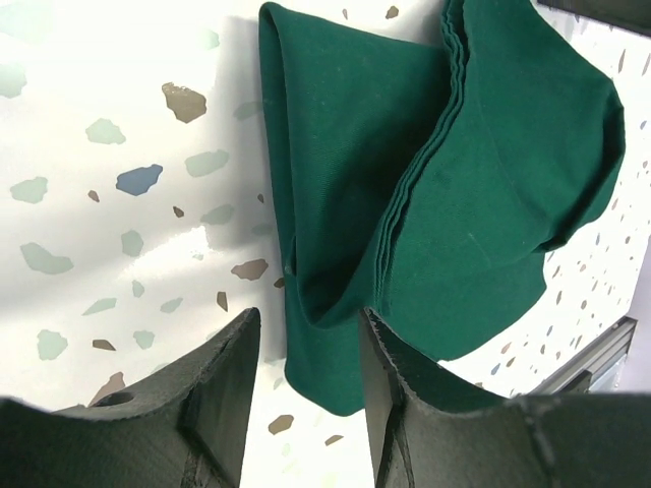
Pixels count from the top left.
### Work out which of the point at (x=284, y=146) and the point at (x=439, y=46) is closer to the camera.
point at (x=284, y=146)

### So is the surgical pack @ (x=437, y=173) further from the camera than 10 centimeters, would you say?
Yes

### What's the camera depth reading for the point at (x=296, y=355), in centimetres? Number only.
22.0

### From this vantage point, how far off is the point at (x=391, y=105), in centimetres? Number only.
19.2

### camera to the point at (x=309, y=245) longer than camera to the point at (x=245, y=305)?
No

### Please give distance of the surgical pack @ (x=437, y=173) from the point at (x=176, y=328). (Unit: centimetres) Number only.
14.6

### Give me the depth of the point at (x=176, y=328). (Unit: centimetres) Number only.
19.6

